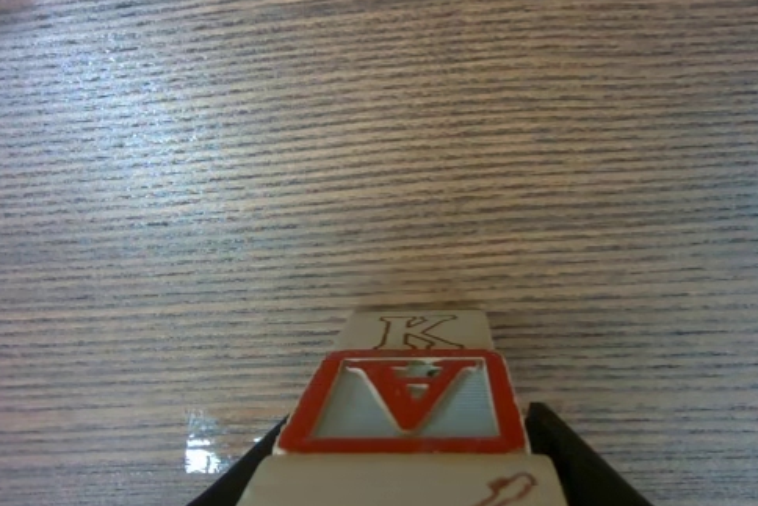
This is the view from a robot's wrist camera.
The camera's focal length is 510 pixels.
Q1. Does the whitish wooden cube @ (x=310, y=489) appear on the left or right relative to the tool tip?
A1. left

Q2. At what distance from the camera does the whitish wooden cube @ (x=310, y=489) appear, in millimeters? No need to be exact. Leave out the unit.
A2. 52

